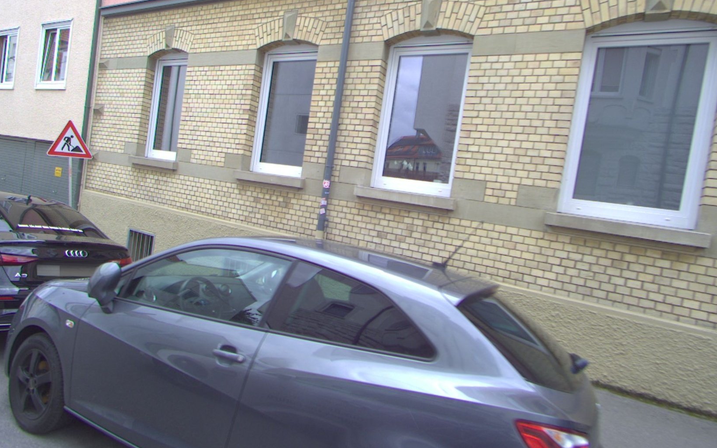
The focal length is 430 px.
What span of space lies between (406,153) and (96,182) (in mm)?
7278

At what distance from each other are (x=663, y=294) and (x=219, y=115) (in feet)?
21.3

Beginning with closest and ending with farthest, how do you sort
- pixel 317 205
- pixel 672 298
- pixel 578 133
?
pixel 672 298 → pixel 578 133 → pixel 317 205

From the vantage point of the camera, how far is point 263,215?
6.66 meters

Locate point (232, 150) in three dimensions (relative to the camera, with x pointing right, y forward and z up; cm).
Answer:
(-208, 700, 116)

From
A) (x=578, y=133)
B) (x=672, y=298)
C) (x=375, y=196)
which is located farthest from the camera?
(x=375, y=196)

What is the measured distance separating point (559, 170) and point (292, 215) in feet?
11.8

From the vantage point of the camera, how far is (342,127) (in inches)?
236

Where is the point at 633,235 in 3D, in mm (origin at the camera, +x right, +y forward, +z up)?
(2638, 4249, -101)

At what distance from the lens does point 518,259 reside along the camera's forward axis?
4.88 m

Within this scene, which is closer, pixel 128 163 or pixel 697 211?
pixel 697 211

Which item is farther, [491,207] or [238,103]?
[238,103]

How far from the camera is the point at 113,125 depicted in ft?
28.3

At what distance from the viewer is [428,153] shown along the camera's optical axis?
11.0m

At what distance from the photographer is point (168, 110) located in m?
10.1

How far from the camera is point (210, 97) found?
7.28m

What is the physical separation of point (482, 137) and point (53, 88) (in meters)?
10.1

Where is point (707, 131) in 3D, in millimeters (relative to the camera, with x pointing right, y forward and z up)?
(3366, 4305, 861)

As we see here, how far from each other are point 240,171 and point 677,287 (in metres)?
5.78

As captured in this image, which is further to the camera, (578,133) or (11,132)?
(11,132)

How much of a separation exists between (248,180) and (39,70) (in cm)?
761

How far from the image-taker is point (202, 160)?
7364mm

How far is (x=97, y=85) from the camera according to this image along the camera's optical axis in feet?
29.3
